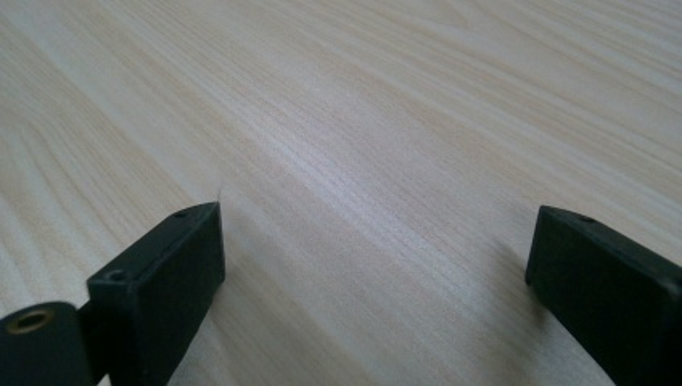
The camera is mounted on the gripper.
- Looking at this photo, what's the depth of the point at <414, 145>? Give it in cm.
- Approximately 12 cm.
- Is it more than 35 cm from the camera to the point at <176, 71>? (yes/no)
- No.
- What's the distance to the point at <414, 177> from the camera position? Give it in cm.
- It's roughly 12 cm from the lens.
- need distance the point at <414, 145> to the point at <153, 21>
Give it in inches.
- About 5 in.
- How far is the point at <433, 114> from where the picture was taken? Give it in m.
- Close to 0.13 m.
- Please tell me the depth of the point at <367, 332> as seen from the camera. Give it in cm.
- 9 cm.
